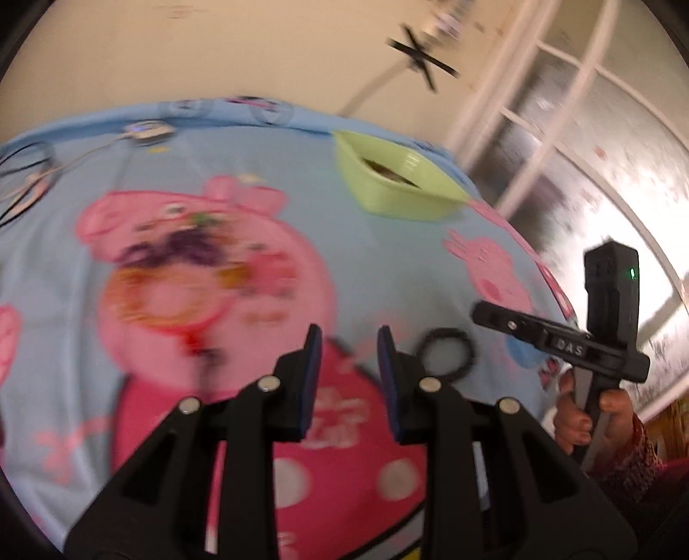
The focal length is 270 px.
Can you see whether point [395, 247] or point [503, 174] is farther from the camera? point [503, 174]
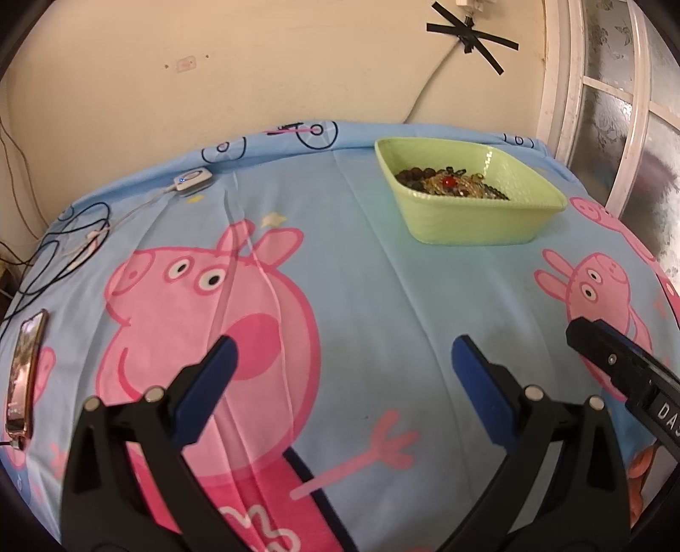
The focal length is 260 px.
Can you see whether point [520, 88] or point [349, 416] is farther from the camera? point [520, 88]
